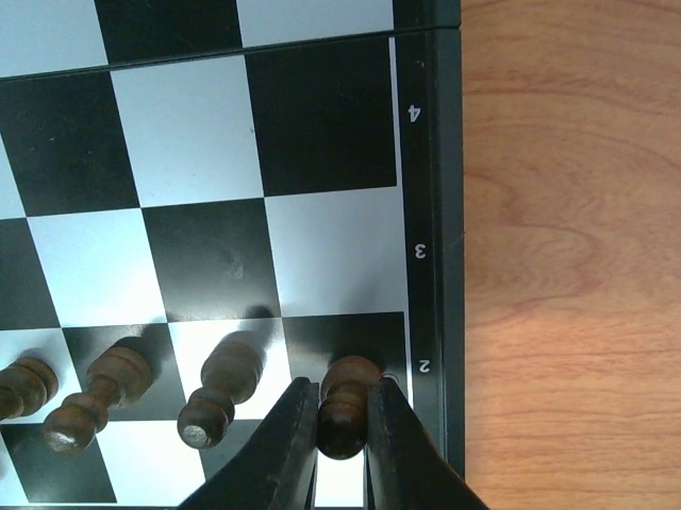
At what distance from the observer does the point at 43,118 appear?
0.323 ft

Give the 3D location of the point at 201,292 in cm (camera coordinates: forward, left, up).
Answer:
(10.9, 3.6, -1.0)

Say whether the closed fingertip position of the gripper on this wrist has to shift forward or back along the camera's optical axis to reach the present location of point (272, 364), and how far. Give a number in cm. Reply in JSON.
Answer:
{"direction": "forward", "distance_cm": 1.8}

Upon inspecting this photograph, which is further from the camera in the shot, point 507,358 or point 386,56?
point 507,358

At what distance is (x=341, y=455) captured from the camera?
3.35 inches

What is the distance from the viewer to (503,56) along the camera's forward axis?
0.101m

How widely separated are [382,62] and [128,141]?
0.062 metres

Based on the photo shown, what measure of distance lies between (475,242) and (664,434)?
3.44 inches

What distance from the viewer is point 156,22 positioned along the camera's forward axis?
9.0 cm

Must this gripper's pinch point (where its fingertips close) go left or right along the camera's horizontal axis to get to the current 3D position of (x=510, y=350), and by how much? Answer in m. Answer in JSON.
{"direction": "right", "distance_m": 0.049}

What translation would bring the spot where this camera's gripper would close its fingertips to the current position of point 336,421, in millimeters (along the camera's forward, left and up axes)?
(-10, 2, 0)

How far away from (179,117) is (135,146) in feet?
0.043

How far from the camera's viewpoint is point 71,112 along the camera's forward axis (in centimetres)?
9.7

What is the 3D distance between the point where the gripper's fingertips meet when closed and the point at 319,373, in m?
0.019

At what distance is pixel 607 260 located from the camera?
4.46 inches

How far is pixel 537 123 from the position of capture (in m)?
0.105

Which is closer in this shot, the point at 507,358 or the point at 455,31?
the point at 455,31

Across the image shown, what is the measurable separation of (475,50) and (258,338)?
0.300 ft

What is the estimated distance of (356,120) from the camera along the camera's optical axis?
3.66 inches

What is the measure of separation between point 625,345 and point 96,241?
15.0cm

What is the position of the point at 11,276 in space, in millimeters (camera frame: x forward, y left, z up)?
(112, 90, -6)

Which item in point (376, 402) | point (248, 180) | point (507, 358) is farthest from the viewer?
point (507, 358)

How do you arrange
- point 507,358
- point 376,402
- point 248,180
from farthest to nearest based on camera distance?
point 507,358, point 248,180, point 376,402

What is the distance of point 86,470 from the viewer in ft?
0.429

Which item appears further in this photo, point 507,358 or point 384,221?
point 507,358

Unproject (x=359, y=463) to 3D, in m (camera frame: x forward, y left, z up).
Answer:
(0.121, -0.005, -0.061)

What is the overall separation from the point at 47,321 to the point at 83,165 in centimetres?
4.7
